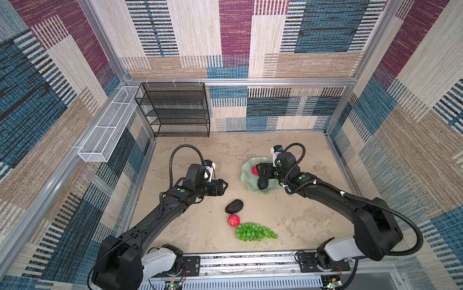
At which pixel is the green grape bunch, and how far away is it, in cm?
(245, 231), 80.2 cm
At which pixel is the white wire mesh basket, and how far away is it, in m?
(99, 147), 0.714 m
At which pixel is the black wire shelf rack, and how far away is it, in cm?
(171, 109), 112.2 cm
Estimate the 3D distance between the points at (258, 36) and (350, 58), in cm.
47.4
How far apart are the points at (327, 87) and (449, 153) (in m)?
0.61
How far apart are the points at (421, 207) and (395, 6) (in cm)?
77.2
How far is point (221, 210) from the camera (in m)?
0.90
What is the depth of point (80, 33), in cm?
69.3
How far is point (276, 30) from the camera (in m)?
0.80
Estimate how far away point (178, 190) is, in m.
0.60
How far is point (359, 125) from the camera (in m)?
0.96
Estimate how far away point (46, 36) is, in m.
0.56
